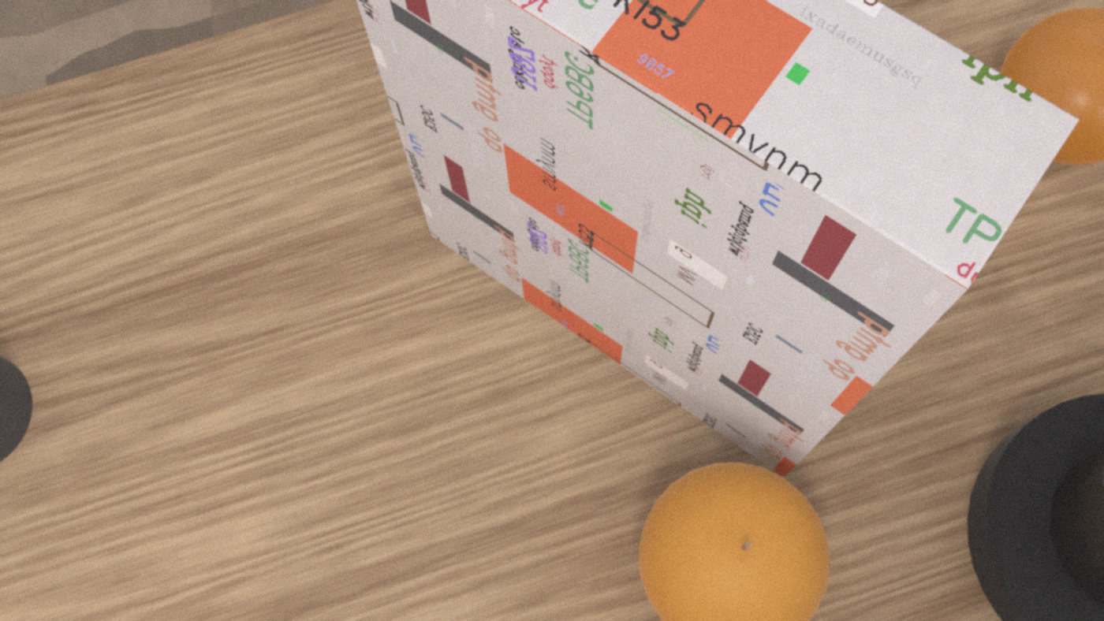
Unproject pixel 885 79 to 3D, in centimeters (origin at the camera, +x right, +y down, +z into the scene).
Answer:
(8.7, -6.0, 31.5)

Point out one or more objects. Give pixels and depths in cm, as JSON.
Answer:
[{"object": "box", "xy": [716, 184], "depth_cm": 34.0}]

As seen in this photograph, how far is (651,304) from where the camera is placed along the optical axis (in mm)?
470

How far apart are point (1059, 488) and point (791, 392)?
0.153 meters

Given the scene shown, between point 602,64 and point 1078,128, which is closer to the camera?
point 602,64

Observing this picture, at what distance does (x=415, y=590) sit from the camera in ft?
1.810

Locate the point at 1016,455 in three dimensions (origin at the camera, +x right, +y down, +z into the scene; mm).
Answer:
(203, 63, 530)

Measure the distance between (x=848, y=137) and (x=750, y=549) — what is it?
220 mm

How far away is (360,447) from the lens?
0.572 m

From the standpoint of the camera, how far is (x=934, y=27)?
632mm

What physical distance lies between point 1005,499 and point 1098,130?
0.577 feet

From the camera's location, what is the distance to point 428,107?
0.442 meters

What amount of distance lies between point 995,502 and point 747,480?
0.377 feet

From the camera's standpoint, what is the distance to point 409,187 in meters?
0.611

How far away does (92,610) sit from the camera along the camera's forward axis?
1.810 ft

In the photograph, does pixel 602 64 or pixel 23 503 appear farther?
pixel 23 503

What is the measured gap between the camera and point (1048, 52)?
559 millimetres

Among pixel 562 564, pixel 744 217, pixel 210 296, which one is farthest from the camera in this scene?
pixel 210 296
